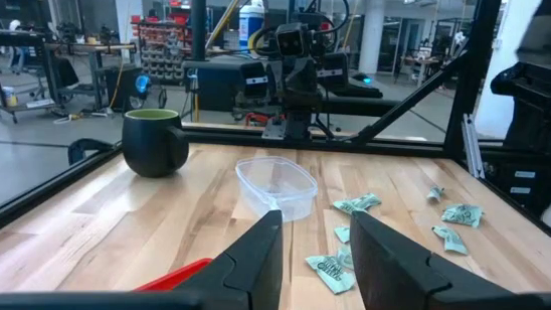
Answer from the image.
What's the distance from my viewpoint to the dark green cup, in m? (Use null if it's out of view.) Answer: Roughly 0.52 m.
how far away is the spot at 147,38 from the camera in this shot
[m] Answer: Roughly 3.47 m.
